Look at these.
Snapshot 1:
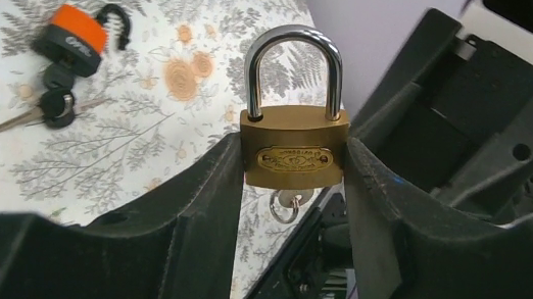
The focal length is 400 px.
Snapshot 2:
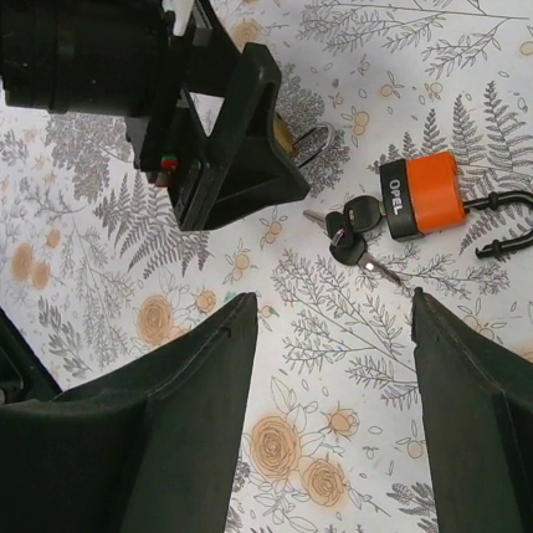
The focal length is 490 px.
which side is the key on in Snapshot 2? Right
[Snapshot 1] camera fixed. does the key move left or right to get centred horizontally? Right
